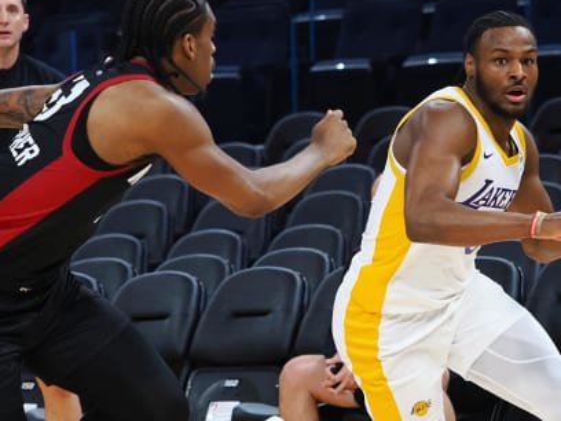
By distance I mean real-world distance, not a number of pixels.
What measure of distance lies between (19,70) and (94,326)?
3563 millimetres

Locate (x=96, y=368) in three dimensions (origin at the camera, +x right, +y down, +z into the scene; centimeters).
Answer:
(-55, 47, 865)

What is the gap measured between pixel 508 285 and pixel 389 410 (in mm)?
3934

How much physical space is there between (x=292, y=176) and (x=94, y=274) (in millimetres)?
8109

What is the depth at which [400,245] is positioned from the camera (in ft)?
31.3

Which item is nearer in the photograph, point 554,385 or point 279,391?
point 554,385

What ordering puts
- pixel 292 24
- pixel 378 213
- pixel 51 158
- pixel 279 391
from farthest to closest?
pixel 292 24 → pixel 279 391 → pixel 378 213 → pixel 51 158

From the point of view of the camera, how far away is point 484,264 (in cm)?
1375

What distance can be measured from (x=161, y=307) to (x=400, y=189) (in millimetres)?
5328

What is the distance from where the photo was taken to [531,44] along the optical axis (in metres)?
9.48

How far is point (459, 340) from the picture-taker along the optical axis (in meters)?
9.59

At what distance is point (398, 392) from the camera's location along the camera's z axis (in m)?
9.44

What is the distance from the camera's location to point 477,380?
9.73 meters

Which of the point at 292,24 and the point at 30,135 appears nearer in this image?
the point at 30,135

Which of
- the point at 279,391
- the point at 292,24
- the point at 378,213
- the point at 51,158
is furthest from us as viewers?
the point at 292,24

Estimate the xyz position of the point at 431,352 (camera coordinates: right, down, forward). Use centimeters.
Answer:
(50, 47, 954)

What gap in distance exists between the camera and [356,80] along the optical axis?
2289 cm

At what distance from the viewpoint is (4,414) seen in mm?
8410

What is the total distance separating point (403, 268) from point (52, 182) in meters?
1.71

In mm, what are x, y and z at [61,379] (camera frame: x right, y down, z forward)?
(-665, 511, 8741)

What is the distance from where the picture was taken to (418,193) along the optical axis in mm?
8809

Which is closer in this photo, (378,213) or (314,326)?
(378,213)

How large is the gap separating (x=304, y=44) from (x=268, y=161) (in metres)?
5.23
